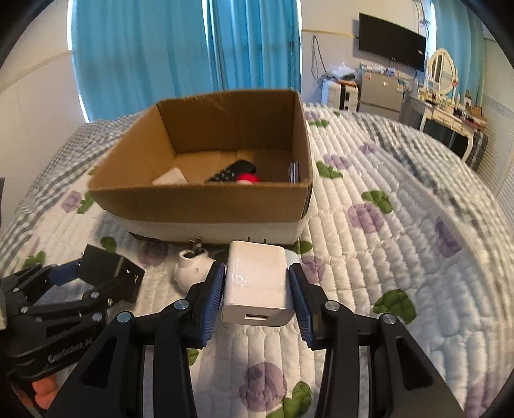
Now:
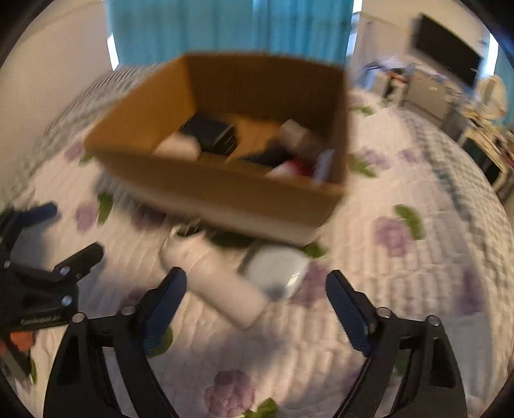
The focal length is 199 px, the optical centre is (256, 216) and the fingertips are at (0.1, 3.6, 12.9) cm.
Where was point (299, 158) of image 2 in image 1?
[273, 175]
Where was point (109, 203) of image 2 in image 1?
[113, 247]
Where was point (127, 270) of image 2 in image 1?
[143, 301]
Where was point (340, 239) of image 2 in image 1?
[321, 232]
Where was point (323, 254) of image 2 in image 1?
[310, 248]
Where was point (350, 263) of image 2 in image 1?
[334, 249]
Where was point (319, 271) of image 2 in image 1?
[311, 262]
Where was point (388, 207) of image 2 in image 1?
[357, 197]
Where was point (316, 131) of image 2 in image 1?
[282, 148]
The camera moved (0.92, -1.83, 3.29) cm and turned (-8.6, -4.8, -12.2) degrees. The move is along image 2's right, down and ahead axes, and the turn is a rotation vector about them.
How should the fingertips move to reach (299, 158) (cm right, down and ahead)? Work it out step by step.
Same point in image 1: (273, 175)
Lens distortion: small
Without the rotation = (273, 175) rotated by (8.6, 4.8, 12.2) degrees = (303, 149)
Shift in y = 149 - 158 = -9 px, too small to triangulate
Estimated depth ≈ 19.4 cm
Right of the camera ≈ 4.4 cm
Down from the camera ≈ -5.9 cm
From the fingertips = (right, down, depth) - fingertips = (4.4, -5.9, 19.4) - (0.1, 3.6, 12.9) = (4.3, -9.5, 6.5) cm
If I closed now, would that point be between the fingertips? no
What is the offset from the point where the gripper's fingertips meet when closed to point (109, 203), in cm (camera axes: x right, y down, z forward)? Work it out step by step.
Same point in image 1: (113, 247)
Lens distortion: large, but it mostly cancels out here
Without the rotation = (113, 247) rotated by (8.6, 4.8, 12.2) degrees = (137, 189)
Shift in x = 137 - 109 = 28 px
Pixels from centre = 137 - 256 = -119 px
Depth = (focal length × move right - pixels from centre × move ahead) / shift = (199 × 0.92 - (-119) × 3.29) / 28 = (183.08 - (-391.51)) / 28 = 574.59 / 28 = 20.5 cm
Right of the camera ≈ -19.0 cm
Down from the camera ≈ -1.7 cm
From the fingertips = (right, down, depth) - fingertips = (-19.0, -1.7, 20.5) - (0.1, 3.6, 12.9) = (-19.1, -5.3, 7.6) cm
If I closed now, would that point be between the fingertips? no
